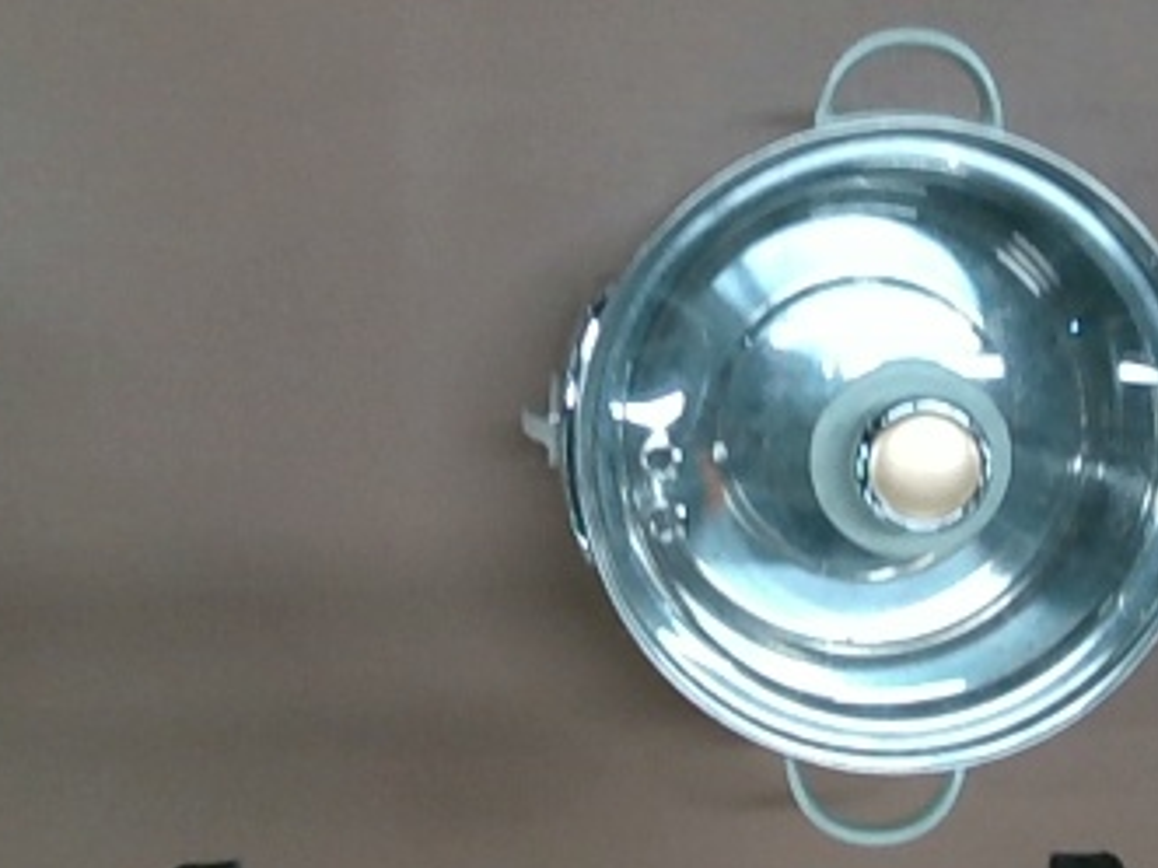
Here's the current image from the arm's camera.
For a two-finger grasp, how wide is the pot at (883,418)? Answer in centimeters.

Width-wise, the pot at (883,418) comes in at 24 centimeters.

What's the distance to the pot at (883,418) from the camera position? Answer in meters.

The pot at (883,418) lies at roughly 0.45 meters from the camera.

